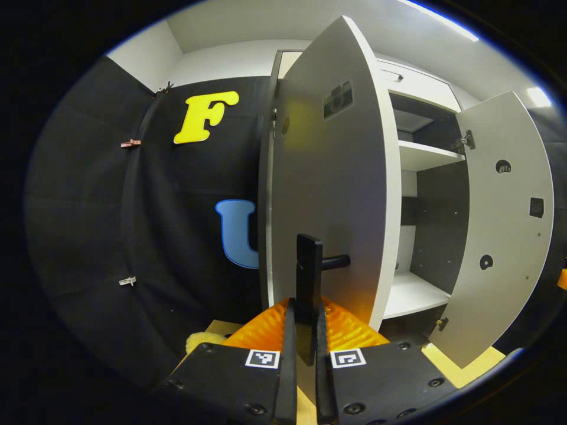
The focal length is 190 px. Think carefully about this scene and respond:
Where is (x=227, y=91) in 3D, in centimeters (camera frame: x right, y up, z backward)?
(-11.3, 26.0, -27.9)

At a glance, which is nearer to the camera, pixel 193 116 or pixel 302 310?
pixel 302 310

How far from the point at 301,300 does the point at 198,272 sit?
0.226m

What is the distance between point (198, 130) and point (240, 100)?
0.313 ft

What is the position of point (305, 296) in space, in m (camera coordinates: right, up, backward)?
(0.013, -0.061, -0.109)

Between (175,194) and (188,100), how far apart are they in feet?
0.717

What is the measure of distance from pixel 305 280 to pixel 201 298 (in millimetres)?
257

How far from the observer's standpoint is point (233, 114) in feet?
0.911

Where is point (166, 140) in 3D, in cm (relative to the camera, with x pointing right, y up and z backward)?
(-21.5, 14.8, -27.3)

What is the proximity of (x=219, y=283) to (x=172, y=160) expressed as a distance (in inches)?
9.69

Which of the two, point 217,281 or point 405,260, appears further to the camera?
point 217,281

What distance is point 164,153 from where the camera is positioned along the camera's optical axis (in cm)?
27.2

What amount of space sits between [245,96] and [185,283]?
1.264 feet

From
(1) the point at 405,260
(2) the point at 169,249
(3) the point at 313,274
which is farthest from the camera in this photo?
(2) the point at 169,249

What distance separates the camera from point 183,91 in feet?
0.914

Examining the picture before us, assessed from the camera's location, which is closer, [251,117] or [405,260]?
[405,260]

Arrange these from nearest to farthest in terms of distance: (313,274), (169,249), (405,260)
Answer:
(313,274), (405,260), (169,249)

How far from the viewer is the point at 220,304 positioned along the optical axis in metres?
0.277

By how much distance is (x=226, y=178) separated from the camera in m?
0.276

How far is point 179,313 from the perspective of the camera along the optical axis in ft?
0.869

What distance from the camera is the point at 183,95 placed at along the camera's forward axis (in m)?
0.278

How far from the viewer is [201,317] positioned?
10.67 inches

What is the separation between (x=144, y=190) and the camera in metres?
0.263
